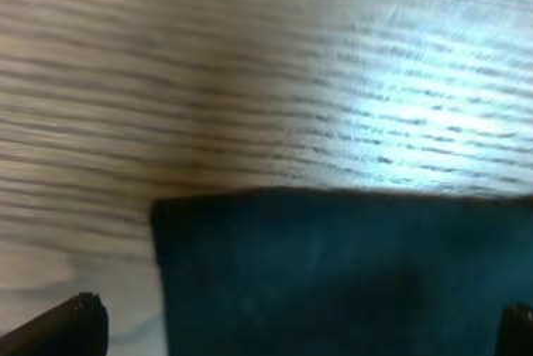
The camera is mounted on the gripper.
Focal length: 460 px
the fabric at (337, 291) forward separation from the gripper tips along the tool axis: 3.0 centimeters
